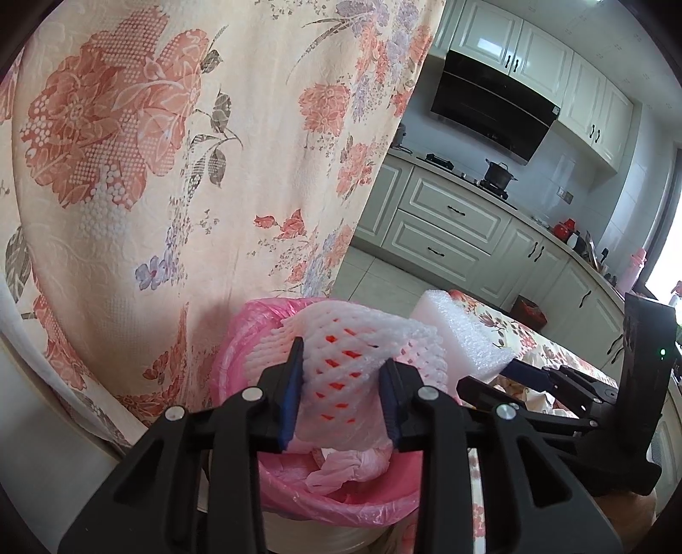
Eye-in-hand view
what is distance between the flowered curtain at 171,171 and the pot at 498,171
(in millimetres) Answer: 2006 millimetres.
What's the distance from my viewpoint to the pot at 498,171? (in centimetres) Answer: 151.8 centimetres.
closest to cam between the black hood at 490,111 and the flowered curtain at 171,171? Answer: The flowered curtain.
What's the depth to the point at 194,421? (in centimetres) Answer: 6.7 centimetres.
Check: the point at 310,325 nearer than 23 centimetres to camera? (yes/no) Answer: Yes.
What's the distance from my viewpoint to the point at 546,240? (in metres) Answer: 1.380 metres.
